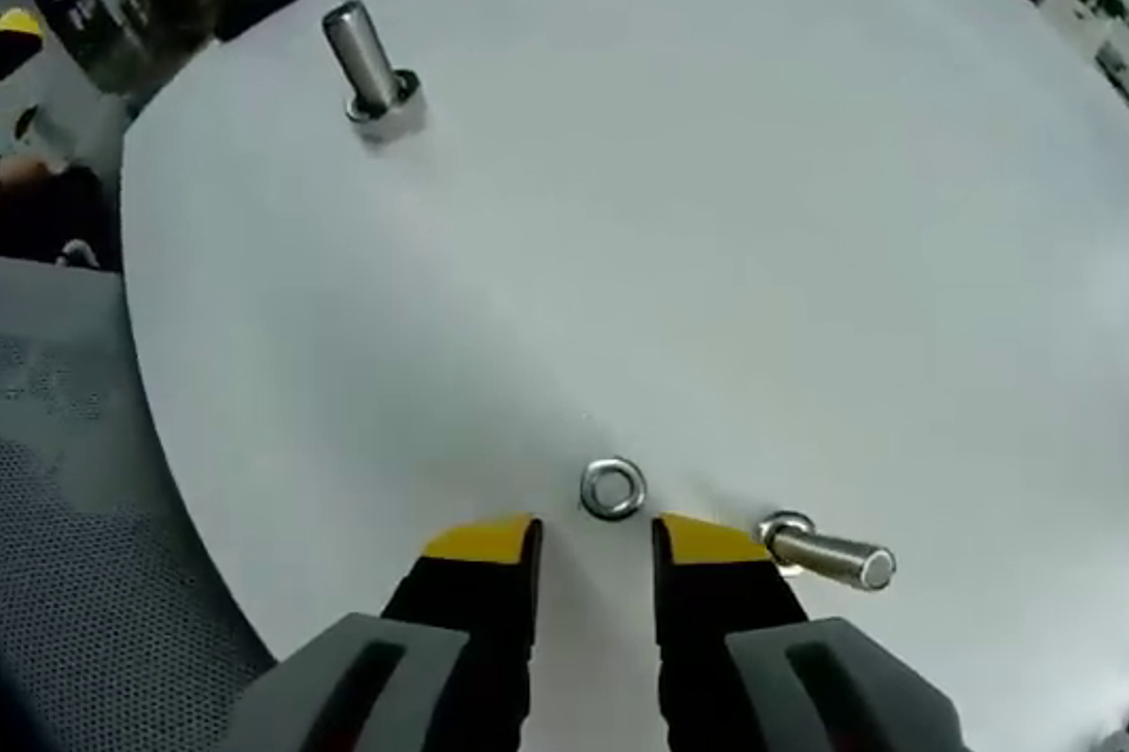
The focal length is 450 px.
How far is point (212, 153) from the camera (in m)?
0.20
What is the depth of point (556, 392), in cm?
13.9
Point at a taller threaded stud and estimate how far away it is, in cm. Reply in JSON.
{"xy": [363, 58], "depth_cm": 14.5}
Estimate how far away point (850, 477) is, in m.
0.12
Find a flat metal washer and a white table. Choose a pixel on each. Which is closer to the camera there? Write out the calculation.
Flat metal washer: at (613, 488), depth ≈ 12.7 cm
White table: at (761, 132), depth ≈ 17.1 cm
Compare the depths: 12.7 < 17.1
Closer to the camera: flat metal washer
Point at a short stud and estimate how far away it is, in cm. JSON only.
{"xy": [827, 558], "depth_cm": 7.7}
